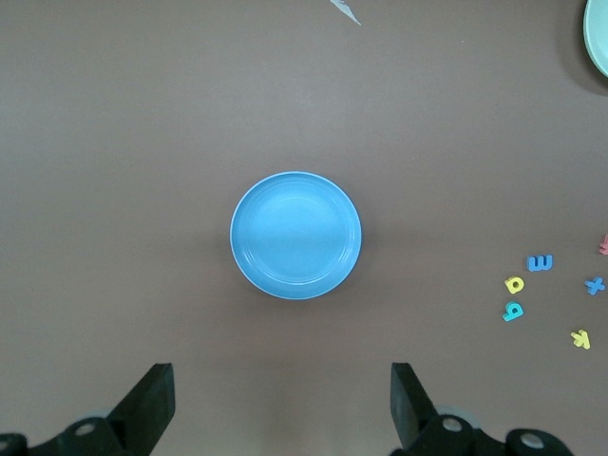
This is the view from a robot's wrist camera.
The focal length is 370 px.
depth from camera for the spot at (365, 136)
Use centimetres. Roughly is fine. 55 centimetres
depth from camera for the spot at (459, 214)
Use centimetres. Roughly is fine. 57 centimetres
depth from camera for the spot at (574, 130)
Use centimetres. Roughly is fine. 55 centimetres
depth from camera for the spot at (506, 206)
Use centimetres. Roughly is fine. 57 centimetres
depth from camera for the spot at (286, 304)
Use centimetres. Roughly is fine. 60 centimetres
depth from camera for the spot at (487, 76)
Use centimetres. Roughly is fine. 53 centimetres
